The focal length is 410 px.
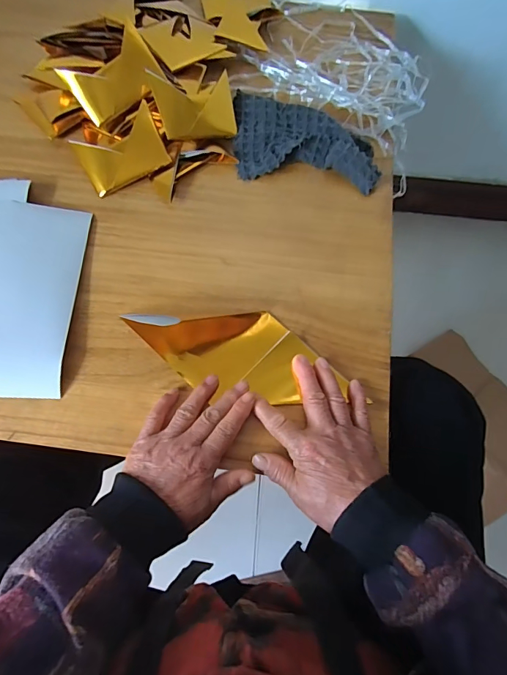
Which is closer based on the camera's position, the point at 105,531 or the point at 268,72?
the point at 105,531

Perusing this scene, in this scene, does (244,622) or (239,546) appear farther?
(239,546)

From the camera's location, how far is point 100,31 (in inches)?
19.53

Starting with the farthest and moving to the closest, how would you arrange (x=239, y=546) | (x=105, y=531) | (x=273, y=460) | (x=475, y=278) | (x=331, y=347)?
(x=475, y=278), (x=239, y=546), (x=331, y=347), (x=273, y=460), (x=105, y=531)

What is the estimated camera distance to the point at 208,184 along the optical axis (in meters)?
0.49

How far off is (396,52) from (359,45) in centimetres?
5.1

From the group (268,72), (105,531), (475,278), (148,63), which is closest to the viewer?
(105,531)

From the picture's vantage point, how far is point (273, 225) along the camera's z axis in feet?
1.54

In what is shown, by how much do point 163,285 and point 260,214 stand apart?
14.0 centimetres

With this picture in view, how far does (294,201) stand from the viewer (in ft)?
1.57

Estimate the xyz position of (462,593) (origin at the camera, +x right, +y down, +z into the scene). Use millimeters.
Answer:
(138, 168, 269)

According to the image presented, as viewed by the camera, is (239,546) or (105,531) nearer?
(105,531)

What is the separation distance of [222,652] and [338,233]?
402mm

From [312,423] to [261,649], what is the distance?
171 mm

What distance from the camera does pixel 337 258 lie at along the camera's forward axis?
45.4 cm

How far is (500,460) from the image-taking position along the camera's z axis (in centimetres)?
86.0

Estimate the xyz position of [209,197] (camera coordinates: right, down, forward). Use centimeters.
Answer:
(-5.1, -16.5, 48.2)

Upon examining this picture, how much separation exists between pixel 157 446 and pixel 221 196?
0.964ft

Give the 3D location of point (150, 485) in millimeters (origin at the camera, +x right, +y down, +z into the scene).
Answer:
(-84, 121, 335)

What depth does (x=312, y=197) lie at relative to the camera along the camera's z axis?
0.48 meters

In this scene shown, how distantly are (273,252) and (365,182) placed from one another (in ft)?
0.45

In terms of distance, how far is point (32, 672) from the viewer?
25.3 cm

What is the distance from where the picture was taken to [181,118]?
47.1 centimetres
